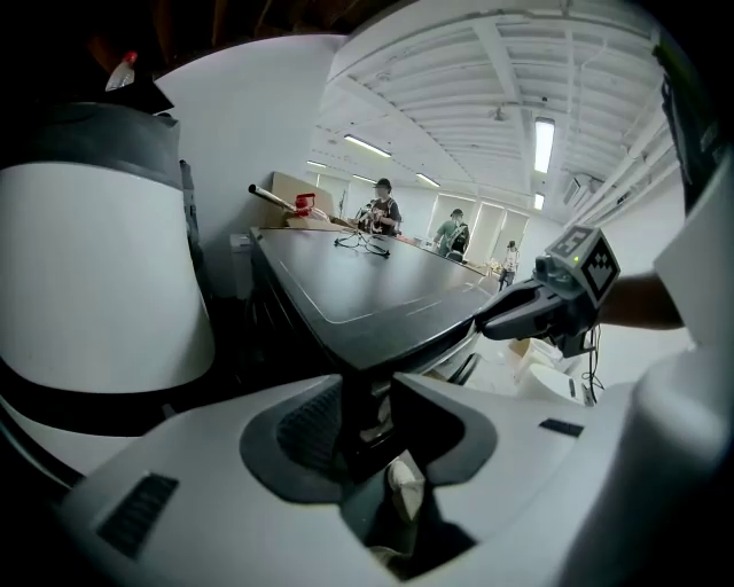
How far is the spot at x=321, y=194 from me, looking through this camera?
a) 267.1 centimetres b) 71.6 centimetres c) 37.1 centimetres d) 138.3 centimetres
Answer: d
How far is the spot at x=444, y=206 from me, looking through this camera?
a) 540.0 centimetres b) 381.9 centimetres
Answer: a
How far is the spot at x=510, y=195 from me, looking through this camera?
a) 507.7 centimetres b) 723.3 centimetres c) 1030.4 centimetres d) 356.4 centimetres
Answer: d
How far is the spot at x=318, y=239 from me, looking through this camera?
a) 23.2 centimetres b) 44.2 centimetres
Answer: b
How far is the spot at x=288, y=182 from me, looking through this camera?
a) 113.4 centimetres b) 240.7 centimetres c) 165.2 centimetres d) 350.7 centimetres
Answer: a
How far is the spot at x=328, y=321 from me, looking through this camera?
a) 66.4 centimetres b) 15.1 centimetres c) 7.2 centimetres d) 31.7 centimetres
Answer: b
